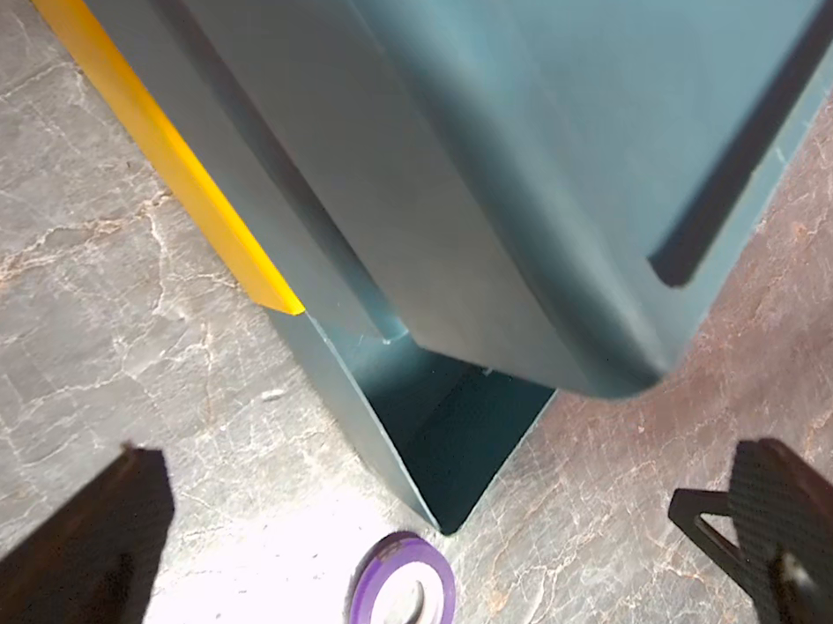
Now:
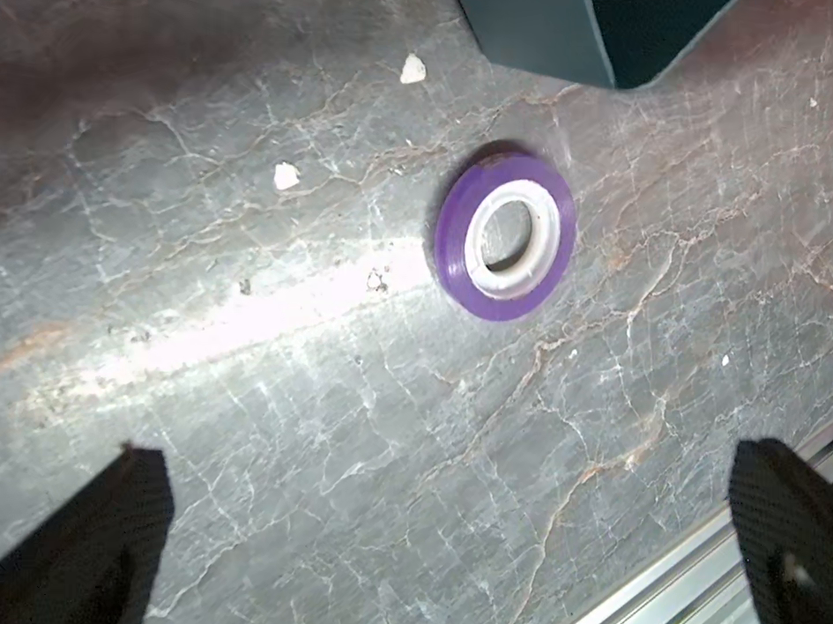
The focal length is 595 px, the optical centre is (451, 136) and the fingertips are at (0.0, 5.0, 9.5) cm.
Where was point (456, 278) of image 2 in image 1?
out of view
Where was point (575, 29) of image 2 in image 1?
[407, 486]
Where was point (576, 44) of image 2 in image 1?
[416, 501]
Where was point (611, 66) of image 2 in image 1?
[431, 513]
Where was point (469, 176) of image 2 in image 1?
[375, 563]
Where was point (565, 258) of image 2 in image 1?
[450, 616]
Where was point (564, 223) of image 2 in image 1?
[447, 590]
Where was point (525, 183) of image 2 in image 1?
[417, 564]
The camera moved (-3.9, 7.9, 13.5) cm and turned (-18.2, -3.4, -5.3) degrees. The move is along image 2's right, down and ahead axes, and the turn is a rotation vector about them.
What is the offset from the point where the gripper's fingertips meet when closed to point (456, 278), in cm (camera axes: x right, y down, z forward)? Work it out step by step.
Same point in image 1: out of view, so can't triangulate
Depth by eye ≈ 19.4 cm
Right of the camera ≈ 0.2 cm
Down from the camera ≈ 4.4 cm
From the fingertips = (right, down, depth) - fingertips = (0.2, 4.4, 19.4) - (0.0, 5.0, 9.5) = (0.2, -0.6, 9.9) cm
Would the fingertips close on that exact spot? no
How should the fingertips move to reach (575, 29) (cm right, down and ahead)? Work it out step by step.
Same point in image 1: (407, 486)
Lens distortion: small, but non-square pixels can throw off triangulation
Depth by eye ≈ 14.4 cm
Right of the camera ≈ 3.0 cm
Down from the camera ≈ -2.4 cm
From the fingertips = (right, down, depth) - fingertips = (3.0, -2.4, 14.4) - (0.0, 5.0, 9.5) = (3.0, -7.4, 4.9) cm
Would the fingertips close on that exact spot? no
